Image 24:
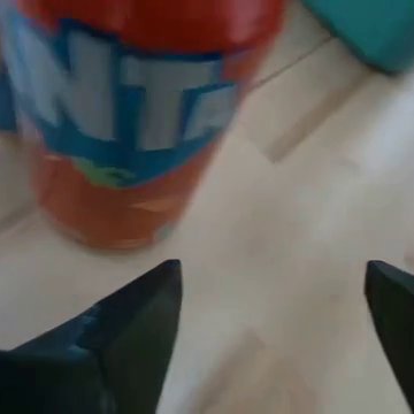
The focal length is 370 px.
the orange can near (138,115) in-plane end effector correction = 33 millimeters to the left, 47 millimeters up
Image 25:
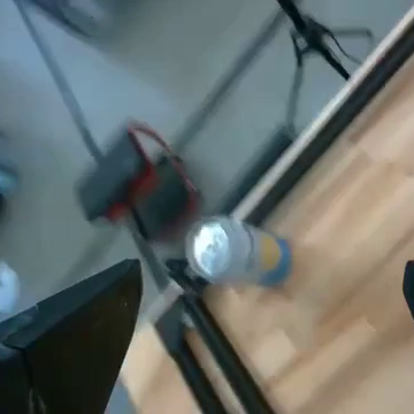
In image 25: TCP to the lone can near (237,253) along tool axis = 220 millimeters
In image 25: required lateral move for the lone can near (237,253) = left
